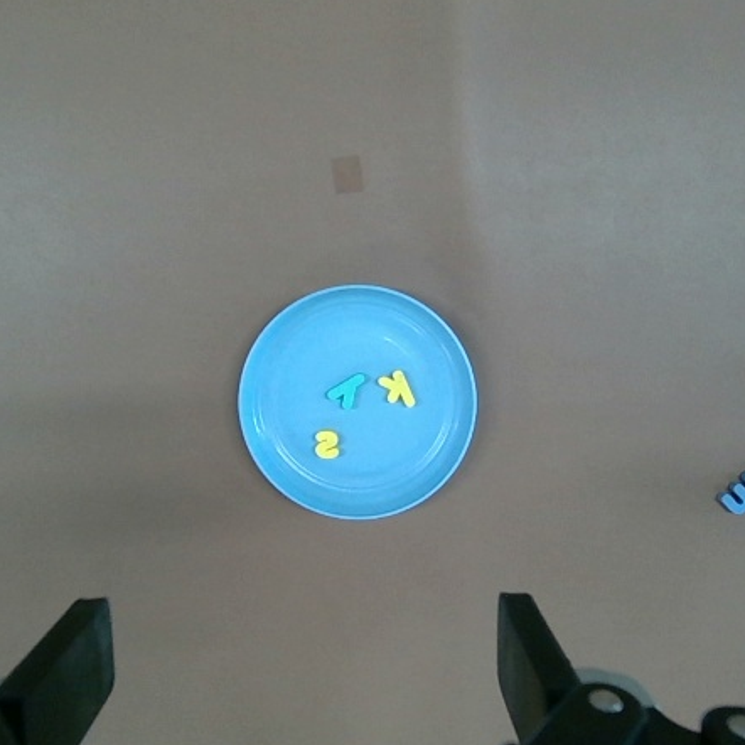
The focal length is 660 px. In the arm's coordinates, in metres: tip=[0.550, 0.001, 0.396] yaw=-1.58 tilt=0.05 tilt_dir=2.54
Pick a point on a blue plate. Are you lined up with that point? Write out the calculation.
Blue plate: pixel (356, 386)
Going straight down, the gripper lands at: (350, 373)
Gap right in the image ≈ 0.005 m
Gap up in the image ≈ -0.011 m
Image right, in the arm's axes = (cos(yaw), sin(yaw)) = (cos(-1.58), sin(-1.58)) = (-0.009, -1.000)
Image up, in the arm's axes = (-sin(yaw), cos(yaw)) = (1.000, -0.009)
Move = gap right * image right + gap up * image up = 0.005 * (-0.009, -1.000) + (-0.011) * (1.000, -0.009) = (-0.011, -0.005) m
Target = tip + move = (0.550, 0.001) + (-0.011, -0.005) = (0.539, -0.004) m
Length of the move = sqrt((-0.011)^2 + (-0.005)^2) = 0.012 m
Lined up (within 0.02 m)? 0.012 < 0.02, so yes
